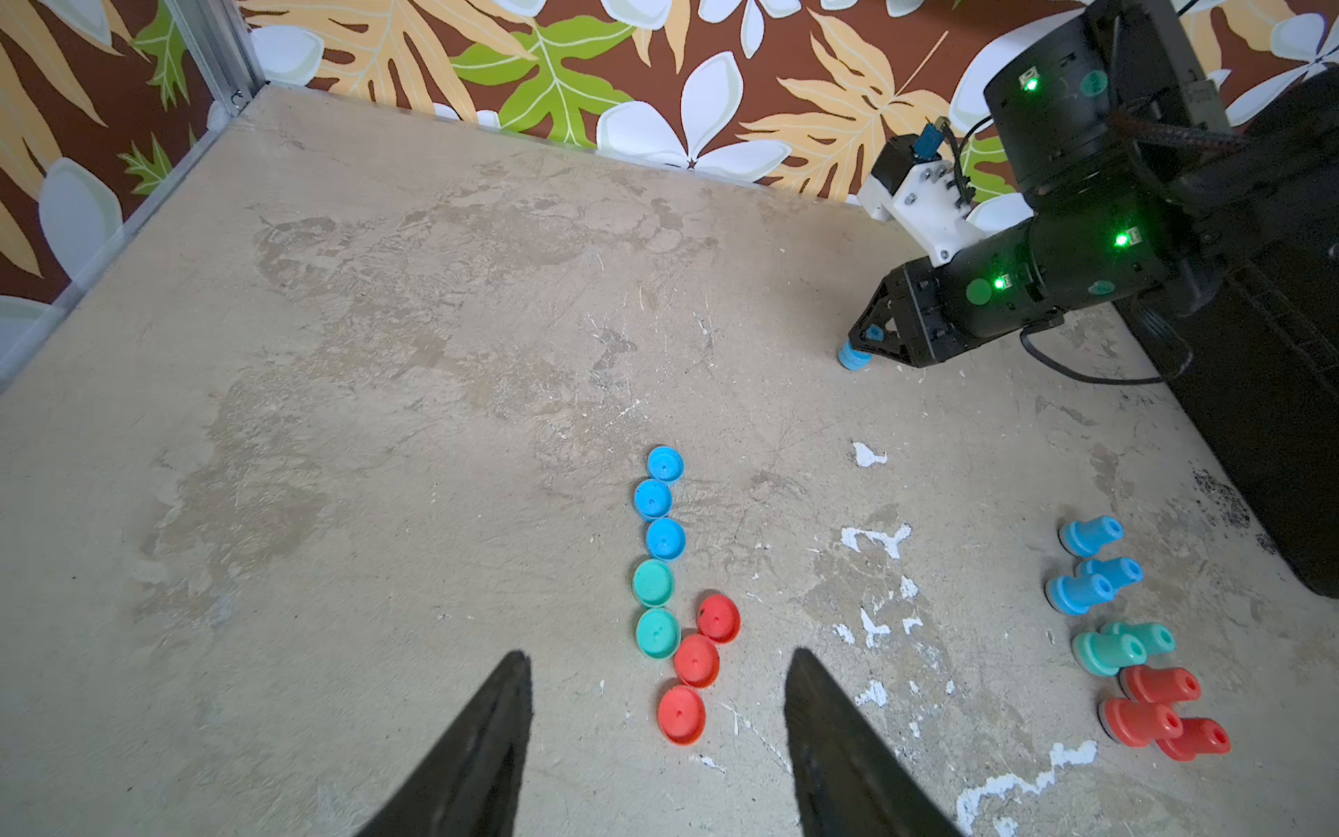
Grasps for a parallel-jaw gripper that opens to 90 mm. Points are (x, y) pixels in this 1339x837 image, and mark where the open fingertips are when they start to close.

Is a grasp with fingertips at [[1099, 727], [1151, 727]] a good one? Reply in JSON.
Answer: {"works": true}

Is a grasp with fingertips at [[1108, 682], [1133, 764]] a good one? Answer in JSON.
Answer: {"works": true}

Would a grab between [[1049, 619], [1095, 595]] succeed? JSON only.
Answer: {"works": true}

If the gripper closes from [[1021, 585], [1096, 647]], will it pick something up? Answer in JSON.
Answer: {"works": false, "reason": "slips"}

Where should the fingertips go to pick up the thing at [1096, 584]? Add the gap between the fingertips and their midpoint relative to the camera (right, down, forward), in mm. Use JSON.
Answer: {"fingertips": [[1032, 561], [1103, 629]], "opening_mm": 59, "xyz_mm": [300, 128, 348]}

